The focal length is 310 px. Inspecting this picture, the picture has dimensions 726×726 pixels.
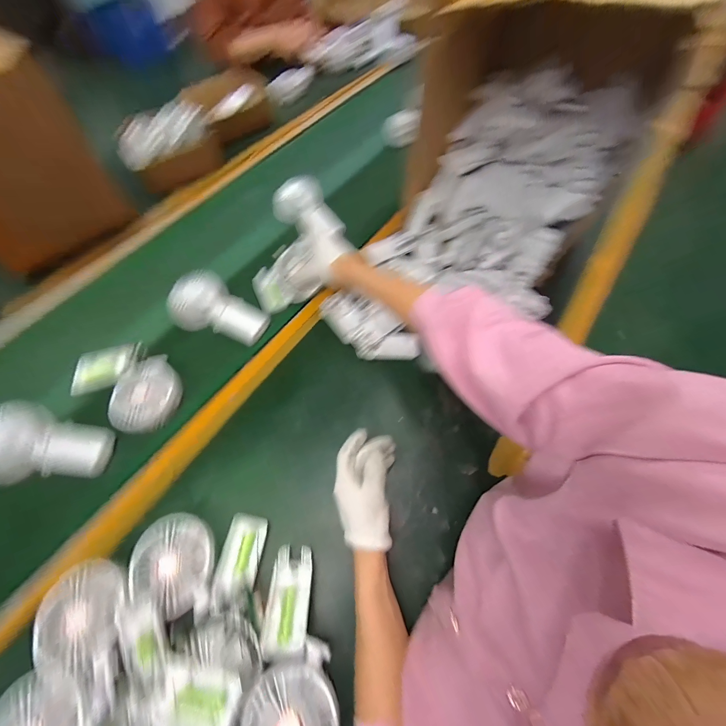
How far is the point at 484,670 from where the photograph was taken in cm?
23.0

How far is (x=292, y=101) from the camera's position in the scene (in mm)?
900

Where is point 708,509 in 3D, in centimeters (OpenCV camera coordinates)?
(18.1, 7.7, 16.3)

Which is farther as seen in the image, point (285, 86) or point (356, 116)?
point (285, 86)

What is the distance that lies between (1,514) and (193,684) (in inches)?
14.07

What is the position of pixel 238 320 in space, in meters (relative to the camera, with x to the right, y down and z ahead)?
(-0.216, -0.074, 0.537)

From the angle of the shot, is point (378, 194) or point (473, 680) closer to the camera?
point (473, 680)

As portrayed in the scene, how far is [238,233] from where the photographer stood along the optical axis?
0.88 metres

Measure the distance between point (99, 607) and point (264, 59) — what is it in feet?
4.89

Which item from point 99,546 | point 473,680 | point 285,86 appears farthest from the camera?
point 285,86

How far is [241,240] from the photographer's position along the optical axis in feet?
2.88

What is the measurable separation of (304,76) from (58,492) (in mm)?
1232

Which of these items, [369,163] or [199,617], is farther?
[369,163]

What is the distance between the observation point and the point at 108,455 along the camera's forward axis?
45.1 centimetres

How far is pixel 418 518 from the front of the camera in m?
0.41

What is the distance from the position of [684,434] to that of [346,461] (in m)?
0.30

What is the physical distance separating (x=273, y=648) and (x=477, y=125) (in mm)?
835

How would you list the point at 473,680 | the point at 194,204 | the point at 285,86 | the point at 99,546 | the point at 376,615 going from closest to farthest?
1. the point at 473,680
2. the point at 376,615
3. the point at 99,546
4. the point at 194,204
5. the point at 285,86

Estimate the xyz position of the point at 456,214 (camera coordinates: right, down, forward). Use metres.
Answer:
(0.181, -0.288, 0.602)

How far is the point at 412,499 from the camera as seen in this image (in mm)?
418

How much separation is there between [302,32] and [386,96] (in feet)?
2.15

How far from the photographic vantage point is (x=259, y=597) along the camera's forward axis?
352 mm

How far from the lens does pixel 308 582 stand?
14.58 inches
